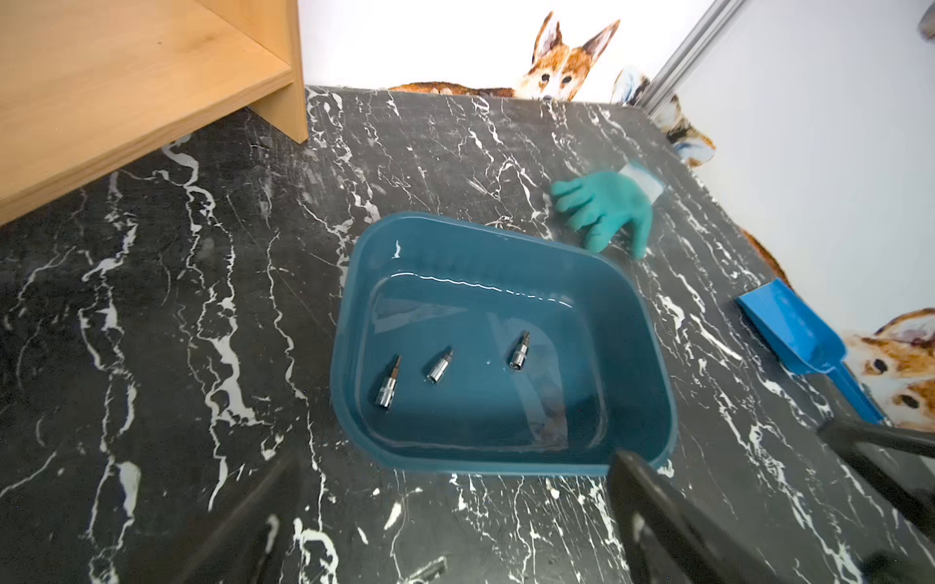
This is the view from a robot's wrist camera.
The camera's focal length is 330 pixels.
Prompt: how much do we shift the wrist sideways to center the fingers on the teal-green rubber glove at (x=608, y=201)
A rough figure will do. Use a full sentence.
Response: The TCP must translate sideways to align with the teal-green rubber glove at (x=608, y=201), by 0.19 m right.

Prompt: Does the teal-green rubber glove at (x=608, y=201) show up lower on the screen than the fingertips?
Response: No.

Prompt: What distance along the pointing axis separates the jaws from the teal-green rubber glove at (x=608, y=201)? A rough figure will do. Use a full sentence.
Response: The remaining forward travel before the fingers are even with the teal-green rubber glove at (x=608, y=201) is 0.35 m.

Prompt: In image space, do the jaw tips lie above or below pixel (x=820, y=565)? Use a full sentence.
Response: In the photo, the jaw tips are above pixel (x=820, y=565).

